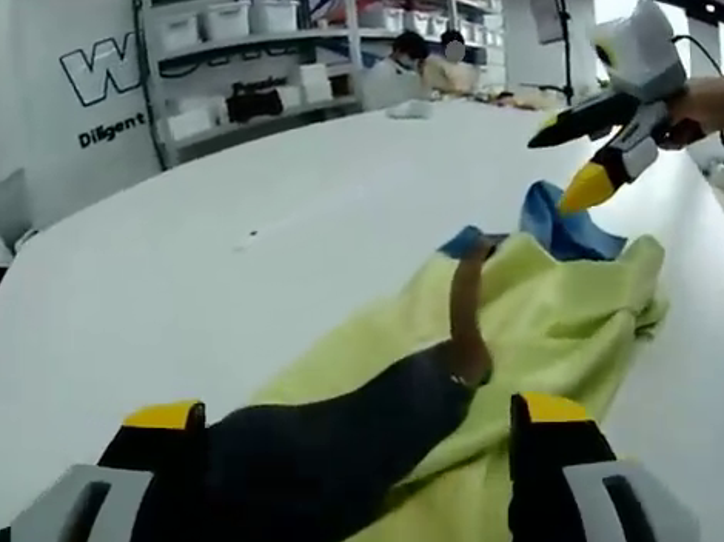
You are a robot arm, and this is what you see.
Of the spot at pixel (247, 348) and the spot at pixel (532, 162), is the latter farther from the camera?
Yes

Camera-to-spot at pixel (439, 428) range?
137 millimetres

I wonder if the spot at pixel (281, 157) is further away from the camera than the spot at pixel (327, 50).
No

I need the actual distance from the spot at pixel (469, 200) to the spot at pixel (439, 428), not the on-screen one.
323 millimetres

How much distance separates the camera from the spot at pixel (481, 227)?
339 millimetres

